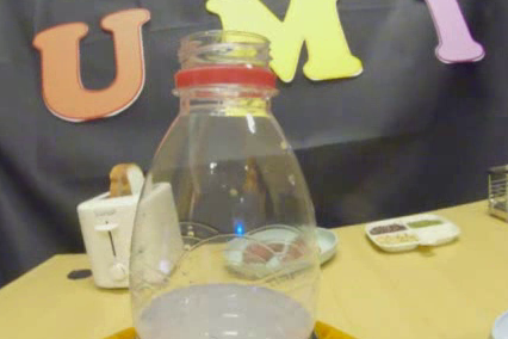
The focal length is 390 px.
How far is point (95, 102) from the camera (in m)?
0.866
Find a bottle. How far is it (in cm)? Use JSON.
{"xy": [222, 250], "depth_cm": 10.2}
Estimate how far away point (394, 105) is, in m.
0.820
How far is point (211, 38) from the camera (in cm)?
11.1
